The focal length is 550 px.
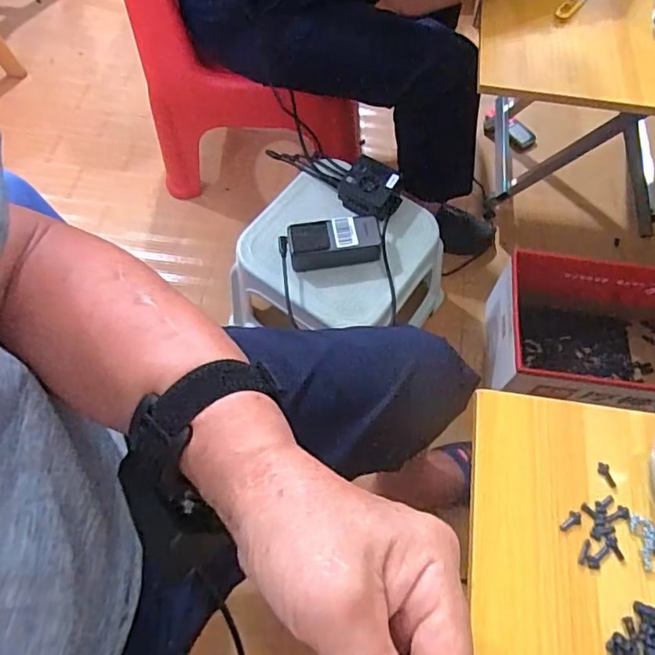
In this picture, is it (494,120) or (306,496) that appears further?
(494,120)

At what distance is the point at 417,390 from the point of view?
52.4 cm

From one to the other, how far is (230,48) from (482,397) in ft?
2.41

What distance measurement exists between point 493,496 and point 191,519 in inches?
10.51

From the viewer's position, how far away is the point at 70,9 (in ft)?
4.98

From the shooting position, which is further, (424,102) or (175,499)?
(424,102)

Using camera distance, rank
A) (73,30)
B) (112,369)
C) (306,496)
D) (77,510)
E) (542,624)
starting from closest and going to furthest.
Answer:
(306,496), (112,369), (77,510), (542,624), (73,30)

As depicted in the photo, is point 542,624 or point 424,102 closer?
point 542,624

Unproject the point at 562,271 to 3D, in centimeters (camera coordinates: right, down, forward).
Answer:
(40.7, -10.0, 92.1)

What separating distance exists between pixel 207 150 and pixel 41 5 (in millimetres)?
835

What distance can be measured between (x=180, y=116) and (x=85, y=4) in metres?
0.84

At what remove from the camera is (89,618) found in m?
0.33

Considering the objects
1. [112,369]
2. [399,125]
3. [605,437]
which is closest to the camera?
[112,369]

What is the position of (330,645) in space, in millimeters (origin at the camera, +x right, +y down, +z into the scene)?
(2, 108, 213)

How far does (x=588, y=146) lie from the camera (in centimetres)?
95.4

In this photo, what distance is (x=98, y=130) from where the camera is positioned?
1366 millimetres

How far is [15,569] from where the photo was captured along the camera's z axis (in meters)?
0.29

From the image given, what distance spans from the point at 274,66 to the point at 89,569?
802 millimetres

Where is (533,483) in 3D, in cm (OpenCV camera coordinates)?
(17.0, 12.4, 46.4)

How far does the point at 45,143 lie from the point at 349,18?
947mm

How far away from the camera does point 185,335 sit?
0.30 m

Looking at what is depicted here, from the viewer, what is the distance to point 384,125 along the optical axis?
1.28m

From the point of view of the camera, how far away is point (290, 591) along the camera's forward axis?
0.22m
